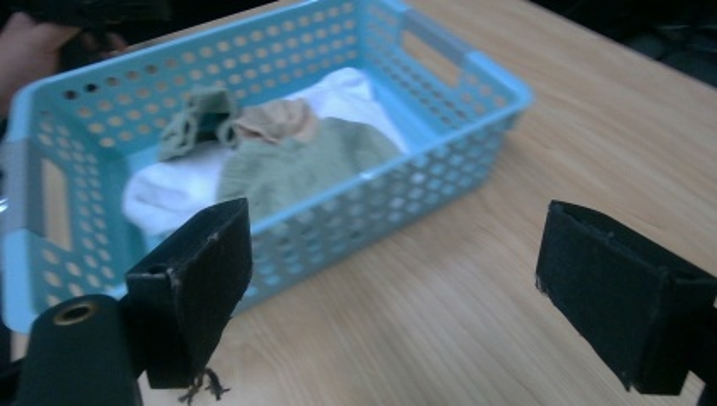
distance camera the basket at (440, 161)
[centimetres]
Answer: 23
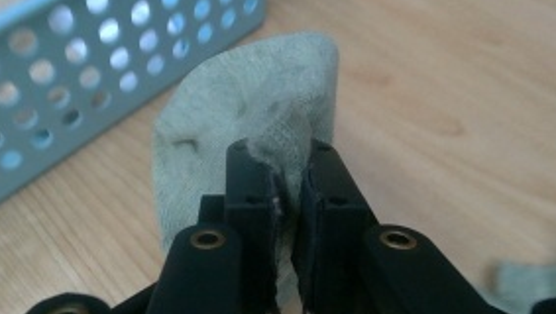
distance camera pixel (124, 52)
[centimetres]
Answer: 18
